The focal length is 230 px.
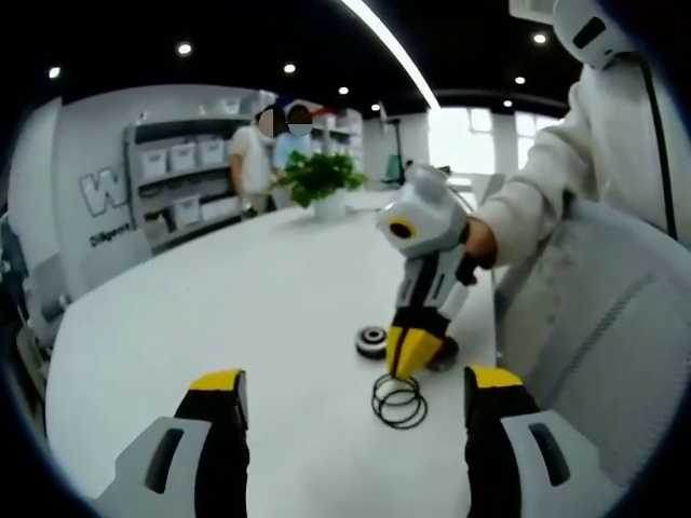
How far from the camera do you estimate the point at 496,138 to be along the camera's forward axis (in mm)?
3765

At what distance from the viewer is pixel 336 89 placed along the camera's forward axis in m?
3.675

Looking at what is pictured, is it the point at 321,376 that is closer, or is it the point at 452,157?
the point at 321,376

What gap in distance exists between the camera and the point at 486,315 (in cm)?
27.8

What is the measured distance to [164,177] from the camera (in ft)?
4.524

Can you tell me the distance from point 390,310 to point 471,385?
0.758ft

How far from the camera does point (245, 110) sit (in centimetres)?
209.0

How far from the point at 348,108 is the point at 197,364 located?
16.350ft

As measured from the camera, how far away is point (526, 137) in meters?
3.374

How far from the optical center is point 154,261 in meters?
0.691

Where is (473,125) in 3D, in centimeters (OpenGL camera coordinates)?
(271.5, 312.3, -390.8)

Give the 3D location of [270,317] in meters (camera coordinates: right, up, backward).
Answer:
(-0.122, -0.079, -0.324)

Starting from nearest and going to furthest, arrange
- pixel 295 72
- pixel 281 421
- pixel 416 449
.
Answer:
1. pixel 416 449
2. pixel 281 421
3. pixel 295 72

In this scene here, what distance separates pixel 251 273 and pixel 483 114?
5645 millimetres

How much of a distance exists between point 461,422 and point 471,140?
18.072 ft

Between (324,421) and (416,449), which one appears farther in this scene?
(324,421)

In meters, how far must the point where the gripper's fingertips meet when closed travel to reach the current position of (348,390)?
0.104

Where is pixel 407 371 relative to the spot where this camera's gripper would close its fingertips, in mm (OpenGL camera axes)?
(45, -34, -65)

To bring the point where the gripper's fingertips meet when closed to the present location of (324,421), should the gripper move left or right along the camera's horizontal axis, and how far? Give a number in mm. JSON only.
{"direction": "left", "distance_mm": 27}

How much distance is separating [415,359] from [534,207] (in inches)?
9.63

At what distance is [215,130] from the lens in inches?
77.01

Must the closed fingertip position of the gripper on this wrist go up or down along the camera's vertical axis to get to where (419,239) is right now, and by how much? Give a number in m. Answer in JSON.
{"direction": "up", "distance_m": 0.084}

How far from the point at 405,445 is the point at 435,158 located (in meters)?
5.474

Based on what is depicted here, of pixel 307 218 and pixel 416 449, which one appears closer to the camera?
pixel 416 449

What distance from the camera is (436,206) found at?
193 millimetres

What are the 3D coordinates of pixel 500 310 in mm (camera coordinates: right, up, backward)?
(239, -72, -309)

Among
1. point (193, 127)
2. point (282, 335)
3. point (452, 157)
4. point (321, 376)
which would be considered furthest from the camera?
point (452, 157)
